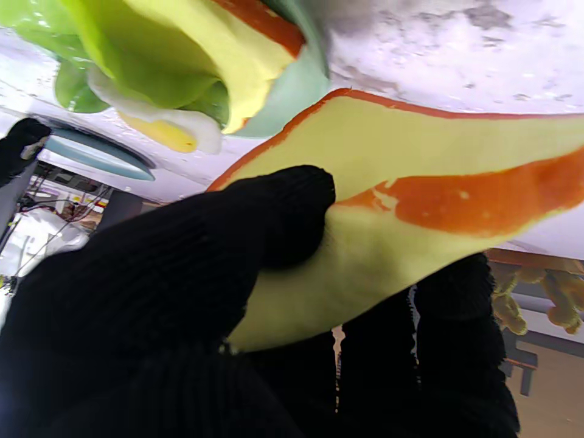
Q: Distance between point [529, 247] and point [468, 408] please
(in cm) Tell me briefly.
A: Taking depth into account, point [529, 247] and point [468, 408] are 39.4cm apart.
Q: I'd like to know the distance between point [494, 300] and point [459, 249]. (in cm) Tell me briefly.
A: The 3D distance between point [494, 300] and point [459, 249] comes to 45.3cm.
Q: How far away does point [529, 247] sit from the point where this was shot? (in cm) Tell me briefly.
A: By my estimate, point [529, 247] is 39.7cm from the camera.
Q: Between point [168, 123] and point [459, 249], which is nearer the lens? Use a full sentence.
A: Out of point [459, 249] and point [168, 123], closest to the camera is point [459, 249].
Q: What is the distance between the camera and point [525, 58]? (in cm) Tell me briefly.
A: From the lens, point [525, 58] is about 13.2cm away.
Q: So how far away from us is point [564, 235] in this picture? (in cm) Use a full sentence.
A: From where the picture was taken, point [564, 235] is about 32.2cm away.
Q: Point [468, 408] and point [494, 300]: which one is nearer to the camera? Use a full sentence.
A: The nearer to the camera, of point [468, 408] and point [494, 300], is point [468, 408].
